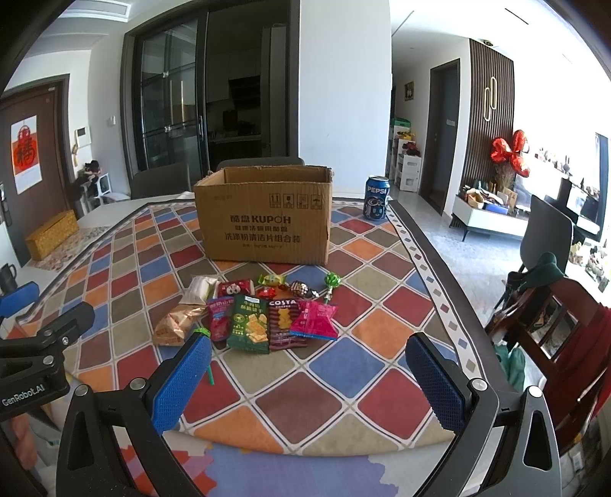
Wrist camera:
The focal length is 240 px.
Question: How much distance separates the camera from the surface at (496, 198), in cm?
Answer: 177.5 centimetres.

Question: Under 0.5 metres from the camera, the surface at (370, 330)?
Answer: Yep.

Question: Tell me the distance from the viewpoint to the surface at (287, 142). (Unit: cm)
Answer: 145.3 centimetres.

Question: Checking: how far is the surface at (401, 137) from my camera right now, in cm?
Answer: 322.7 centimetres.

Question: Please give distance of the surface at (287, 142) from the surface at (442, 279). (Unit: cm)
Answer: 142.4 centimetres.

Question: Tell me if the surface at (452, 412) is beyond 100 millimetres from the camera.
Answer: Nope.

